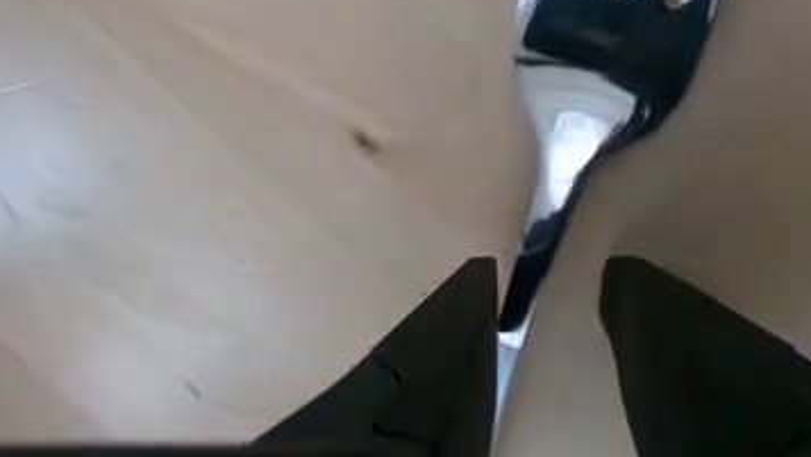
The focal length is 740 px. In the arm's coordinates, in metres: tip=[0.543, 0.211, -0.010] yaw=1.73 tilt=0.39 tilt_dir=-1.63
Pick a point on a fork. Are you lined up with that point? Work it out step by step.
Fork: pixel (619, 28)
Going straight down, the gripper lands at: (574, 286)
Gap right in the picture ≈ 0.007 m
Gap up in the picture ≈ 0.038 m
Picture right, in the arm's axes = (cos(yaw), sin(yaw)) = (cos(1.73), sin(1.73)) = (-0.159, 0.987)
Picture up, in the arm's axes = (-sin(yaw), cos(yaw)) = (-0.987, -0.159)
Move = gap right × picture right + gap up × picture up = 0.007 × (-0.159, 0.987) + 0.038 × (-0.987, -0.159) = (-0.039, 0.001) m
Goal = tip + move = (0.543, 0.211) + (-0.039, 0.001) = (0.504, 0.212) m
Distance to move = √((-0.039)² + 0.001²) = 0.039 m
Lined up (within 0.02 m)? 0.039 ≥ 0.02, so no
